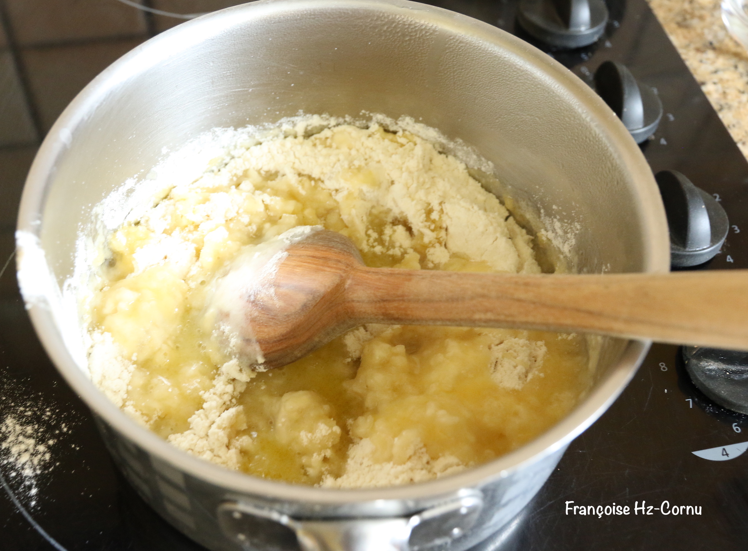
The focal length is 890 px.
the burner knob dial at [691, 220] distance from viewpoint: 33 cm
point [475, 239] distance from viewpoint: 36 cm
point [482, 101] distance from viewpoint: 35 cm
